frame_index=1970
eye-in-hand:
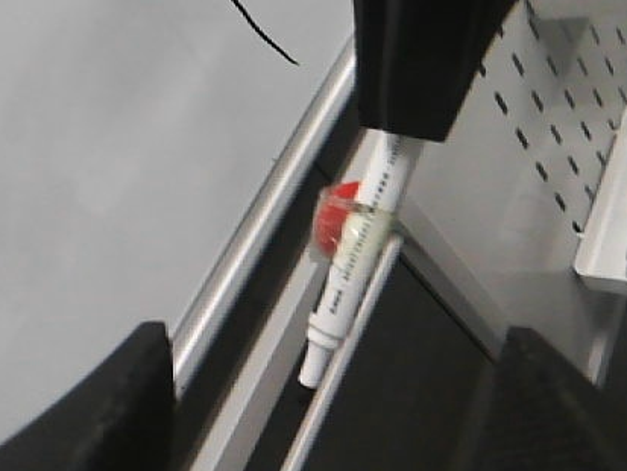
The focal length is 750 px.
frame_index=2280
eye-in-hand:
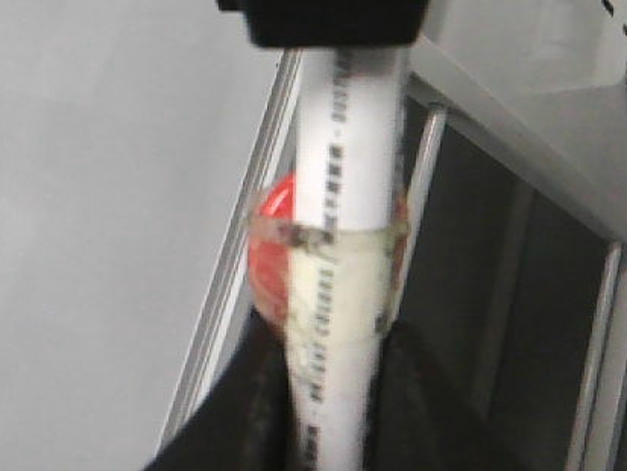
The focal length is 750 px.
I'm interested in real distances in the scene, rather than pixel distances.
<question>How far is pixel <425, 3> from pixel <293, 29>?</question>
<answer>0.014m</answer>
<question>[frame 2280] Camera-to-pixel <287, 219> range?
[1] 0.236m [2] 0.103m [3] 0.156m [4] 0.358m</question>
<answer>2</answer>
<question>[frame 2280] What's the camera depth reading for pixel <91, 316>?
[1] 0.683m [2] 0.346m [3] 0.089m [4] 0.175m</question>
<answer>2</answer>
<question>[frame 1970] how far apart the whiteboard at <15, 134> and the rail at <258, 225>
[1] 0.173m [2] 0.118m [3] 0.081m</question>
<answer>2</answer>
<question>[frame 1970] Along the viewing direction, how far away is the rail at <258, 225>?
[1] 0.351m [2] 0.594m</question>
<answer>1</answer>
